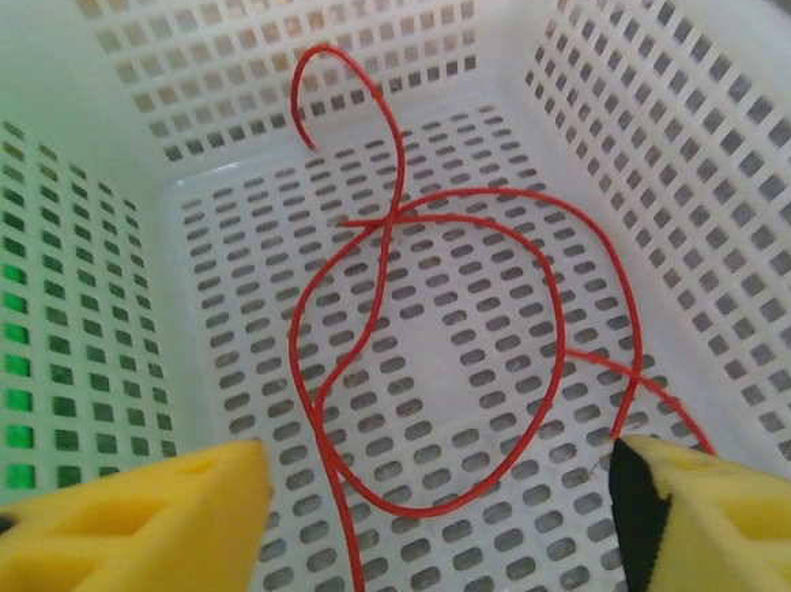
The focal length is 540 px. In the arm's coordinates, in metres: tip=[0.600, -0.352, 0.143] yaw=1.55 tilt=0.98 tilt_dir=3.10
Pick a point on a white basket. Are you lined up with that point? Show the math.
White basket: at (681, 185)
Going straight down, the gripper lands at: (431, 520)
Offset right in the picture ≈ 0.096 m
Offset up in the picture ≈ 0.113 m
Picture right, in the arm's axes = (cos(yaw), sin(yaw)) = (cos(1.55), sin(1.55)) = (0.021, 1.000)
Picture up, in the arm's axes = (-sin(yaw), cos(yaw)) = (-1.000, 0.021)
Move = offset right * picture right + offset up * picture up = 0.096 * (0.021, 1.000) + 0.113 * (-1.000, 0.021) = (-0.111, 0.098) m
Goal = tip + move = (0.600, -0.352) + (-0.111, 0.098) = (0.489, -0.254) m
Distance to move = sqrt((-0.111)^2 + 0.098^2) = 0.148 m
Lined up (within 0.02 m)? 0.148 >= 0.02, so no
